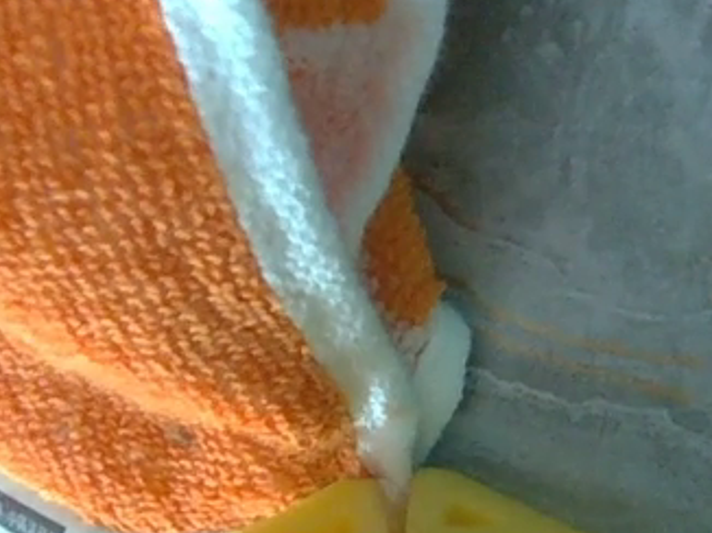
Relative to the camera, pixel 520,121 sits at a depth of 8.7 cm.
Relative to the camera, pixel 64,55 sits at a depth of 7.4 cm.
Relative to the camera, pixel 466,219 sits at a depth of 9.2 cm.
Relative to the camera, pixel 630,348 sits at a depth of 8.4 cm.
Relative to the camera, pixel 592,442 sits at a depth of 8.8 cm.
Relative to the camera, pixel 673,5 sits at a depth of 7.7 cm.
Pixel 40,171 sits 7.7 cm from the camera.
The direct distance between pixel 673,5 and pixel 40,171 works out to 6.0 cm.
